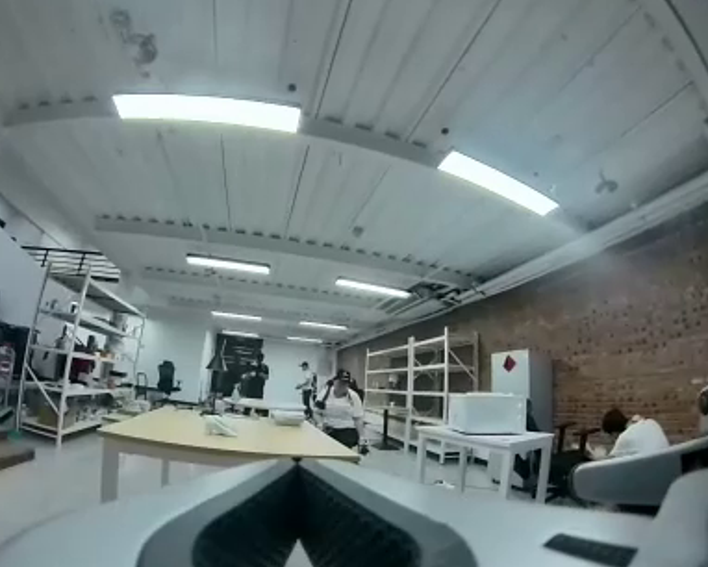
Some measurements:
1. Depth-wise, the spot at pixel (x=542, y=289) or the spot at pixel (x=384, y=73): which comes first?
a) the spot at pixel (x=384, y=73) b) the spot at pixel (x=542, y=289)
a
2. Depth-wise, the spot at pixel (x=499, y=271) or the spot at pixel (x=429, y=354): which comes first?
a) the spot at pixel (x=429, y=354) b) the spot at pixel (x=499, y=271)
b
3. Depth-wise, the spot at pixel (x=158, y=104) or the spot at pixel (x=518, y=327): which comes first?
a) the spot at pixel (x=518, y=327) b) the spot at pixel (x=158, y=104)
b
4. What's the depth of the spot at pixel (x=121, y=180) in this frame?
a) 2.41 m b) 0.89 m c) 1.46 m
a
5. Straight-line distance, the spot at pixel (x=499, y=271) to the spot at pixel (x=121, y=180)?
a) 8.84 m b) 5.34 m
b
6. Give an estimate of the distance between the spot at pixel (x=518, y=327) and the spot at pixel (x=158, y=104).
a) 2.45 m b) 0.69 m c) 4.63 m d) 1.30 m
c
